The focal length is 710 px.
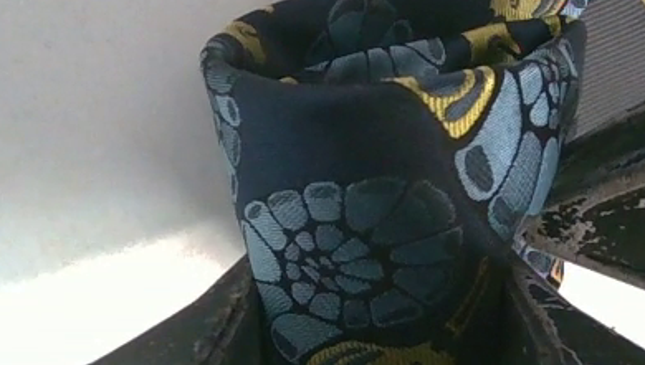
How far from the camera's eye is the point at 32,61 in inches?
5.21

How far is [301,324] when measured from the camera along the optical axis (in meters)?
0.111

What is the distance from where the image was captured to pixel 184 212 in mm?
156

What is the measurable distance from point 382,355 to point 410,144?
1.40 inches

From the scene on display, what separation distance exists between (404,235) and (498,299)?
2.5 centimetres

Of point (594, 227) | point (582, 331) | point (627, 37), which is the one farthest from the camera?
point (627, 37)

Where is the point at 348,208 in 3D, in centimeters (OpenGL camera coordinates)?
(0.4, -0.4, -9.8)

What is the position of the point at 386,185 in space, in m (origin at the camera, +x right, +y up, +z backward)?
(0.009, 0.000, -0.096)

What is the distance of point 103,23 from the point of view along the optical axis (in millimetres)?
135

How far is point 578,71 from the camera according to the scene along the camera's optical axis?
4.75 inches

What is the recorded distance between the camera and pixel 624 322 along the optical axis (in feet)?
0.825

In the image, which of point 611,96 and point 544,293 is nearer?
point 544,293

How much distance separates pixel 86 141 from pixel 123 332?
0.045m

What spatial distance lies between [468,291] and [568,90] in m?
0.039

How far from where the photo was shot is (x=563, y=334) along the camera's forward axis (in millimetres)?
92

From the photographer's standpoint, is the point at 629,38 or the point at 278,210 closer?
the point at 278,210

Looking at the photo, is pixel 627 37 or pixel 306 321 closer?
pixel 306 321

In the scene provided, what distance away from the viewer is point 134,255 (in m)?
0.155

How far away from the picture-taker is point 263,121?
0.097 meters

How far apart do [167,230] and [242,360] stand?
62mm

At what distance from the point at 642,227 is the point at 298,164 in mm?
70

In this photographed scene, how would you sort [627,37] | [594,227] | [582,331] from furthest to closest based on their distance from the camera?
1. [627,37]
2. [594,227]
3. [582,331]

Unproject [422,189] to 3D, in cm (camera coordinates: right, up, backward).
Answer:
(1.4, -0.1, -9.7)
